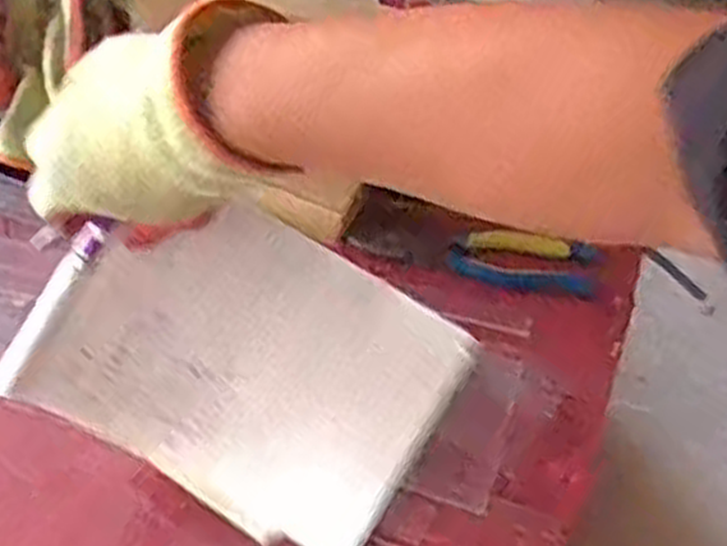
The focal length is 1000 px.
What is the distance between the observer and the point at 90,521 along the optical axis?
2.129 ft

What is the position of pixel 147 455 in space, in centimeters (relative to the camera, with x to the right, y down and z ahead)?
(-14.2, 12.0, 66.4)

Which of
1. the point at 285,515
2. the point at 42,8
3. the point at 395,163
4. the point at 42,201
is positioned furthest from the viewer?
the point at 42,8

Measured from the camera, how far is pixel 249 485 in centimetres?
66.2

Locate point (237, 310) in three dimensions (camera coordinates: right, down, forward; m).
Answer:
(-0.083, 0.024, 0.660)

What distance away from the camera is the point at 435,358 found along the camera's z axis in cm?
67.3

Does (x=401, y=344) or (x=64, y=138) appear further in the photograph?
(x=401, y=344)

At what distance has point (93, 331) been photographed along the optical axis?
63.9 centimetres

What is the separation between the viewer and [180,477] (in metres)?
0.662

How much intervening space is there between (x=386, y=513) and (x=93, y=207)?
289 mm

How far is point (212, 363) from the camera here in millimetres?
661

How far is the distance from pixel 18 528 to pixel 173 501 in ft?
0.324

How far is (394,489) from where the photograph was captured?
2.207 ft

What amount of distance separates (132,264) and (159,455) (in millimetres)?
129

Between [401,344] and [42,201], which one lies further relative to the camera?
[401,344]

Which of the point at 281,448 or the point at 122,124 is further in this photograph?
the point at 281,448

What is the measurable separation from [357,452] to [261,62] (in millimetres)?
316

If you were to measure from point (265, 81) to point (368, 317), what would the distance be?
10.05 inches

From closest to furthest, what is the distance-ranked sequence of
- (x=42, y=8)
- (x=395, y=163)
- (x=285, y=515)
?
(x=395, y=163)
(x=285, y=515)
(x=42, y=8)

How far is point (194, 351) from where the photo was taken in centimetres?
65.8

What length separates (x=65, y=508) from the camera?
65.3 cm

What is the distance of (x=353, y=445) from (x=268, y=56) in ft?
1.031

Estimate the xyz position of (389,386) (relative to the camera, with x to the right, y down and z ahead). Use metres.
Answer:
(0.017, 0.077, 0.675)
